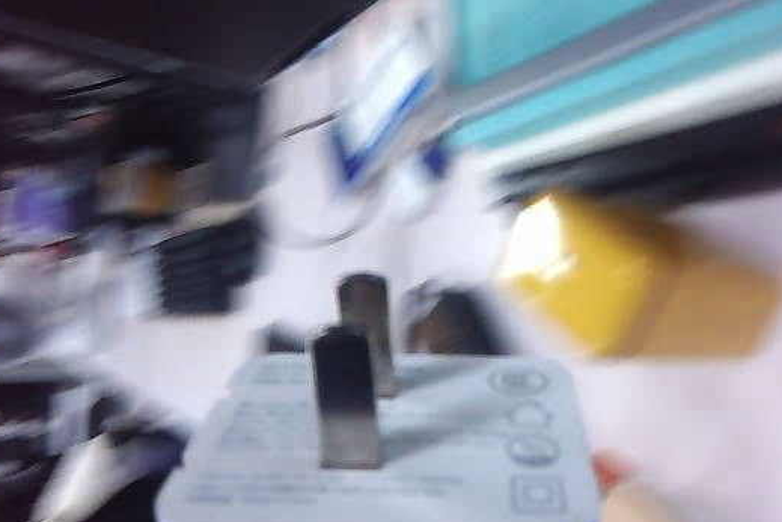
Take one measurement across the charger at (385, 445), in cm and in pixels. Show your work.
True span ~ 4.6 cm
Opposite edges: (192, 445), (586, 445)
Span in pixels = 586 - 192 = 394 px
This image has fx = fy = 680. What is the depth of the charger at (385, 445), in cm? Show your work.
Distance from the camera = focal length * true span / span in pixels = 680 * 4.6 / 394 = 7.9 cm
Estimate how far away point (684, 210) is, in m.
0.441
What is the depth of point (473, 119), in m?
0.457
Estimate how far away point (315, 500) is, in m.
0.074
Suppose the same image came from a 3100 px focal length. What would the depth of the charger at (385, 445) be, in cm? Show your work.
Distance from the camera = focal length * true span / span in pixels = 3100 * 4.6 / 394 = 36.2 cm
